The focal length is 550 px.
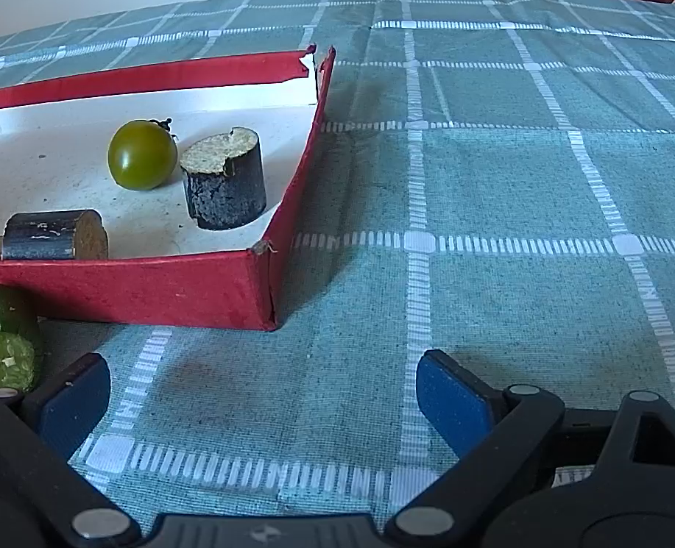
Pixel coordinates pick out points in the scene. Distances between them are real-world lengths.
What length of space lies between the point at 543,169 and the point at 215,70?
199 mm

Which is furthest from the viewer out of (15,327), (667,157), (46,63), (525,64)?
(46,63)

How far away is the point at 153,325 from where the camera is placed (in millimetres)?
189

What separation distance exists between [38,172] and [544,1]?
20.12 inches

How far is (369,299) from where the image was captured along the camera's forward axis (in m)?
0.196

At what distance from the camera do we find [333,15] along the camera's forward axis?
1.614ft

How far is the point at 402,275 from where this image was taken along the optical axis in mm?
205

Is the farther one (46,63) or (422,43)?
(46,63)

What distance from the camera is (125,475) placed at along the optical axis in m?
0.144

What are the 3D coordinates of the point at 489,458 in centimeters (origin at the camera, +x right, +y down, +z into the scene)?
(2.2, 2.6, 7.4)

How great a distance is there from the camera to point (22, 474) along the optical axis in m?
0.061

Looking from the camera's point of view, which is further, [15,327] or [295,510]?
[15,327]

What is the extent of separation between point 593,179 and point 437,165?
8.0 cm

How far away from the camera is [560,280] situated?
0.647ft

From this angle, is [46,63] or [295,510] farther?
[46,63]

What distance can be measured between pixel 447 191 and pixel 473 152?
41 mm

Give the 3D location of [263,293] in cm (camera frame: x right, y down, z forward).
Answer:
(-2.3, 0.6, 17.6)

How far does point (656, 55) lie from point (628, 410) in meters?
0.431

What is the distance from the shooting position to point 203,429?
0.157m

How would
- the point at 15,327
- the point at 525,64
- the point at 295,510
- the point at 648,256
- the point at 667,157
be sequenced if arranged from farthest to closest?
the point at 525,64
the point at 667,157
the point at 648,256
the point at 15,327
the point at 295,510

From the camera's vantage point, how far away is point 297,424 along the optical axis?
15.7 centimetres

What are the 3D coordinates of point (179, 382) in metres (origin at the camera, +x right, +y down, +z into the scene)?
(-0.050, 0.036, 0.171)

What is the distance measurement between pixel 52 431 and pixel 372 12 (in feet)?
1.632
